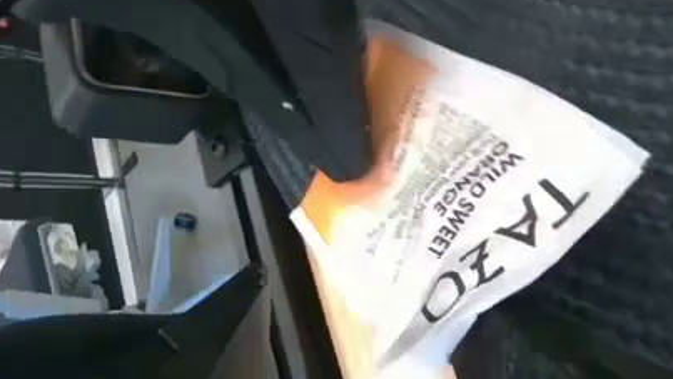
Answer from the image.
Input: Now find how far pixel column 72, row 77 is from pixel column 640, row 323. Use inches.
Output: 6.0 inches
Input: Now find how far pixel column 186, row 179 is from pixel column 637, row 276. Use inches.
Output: 67.6 inches
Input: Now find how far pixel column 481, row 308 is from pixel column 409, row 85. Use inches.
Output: 2.5 inches
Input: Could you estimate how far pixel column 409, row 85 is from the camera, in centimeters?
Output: 13.3 centimeters
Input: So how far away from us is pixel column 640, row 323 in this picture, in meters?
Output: 0.100 meters
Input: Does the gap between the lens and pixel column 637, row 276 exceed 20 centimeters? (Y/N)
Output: N
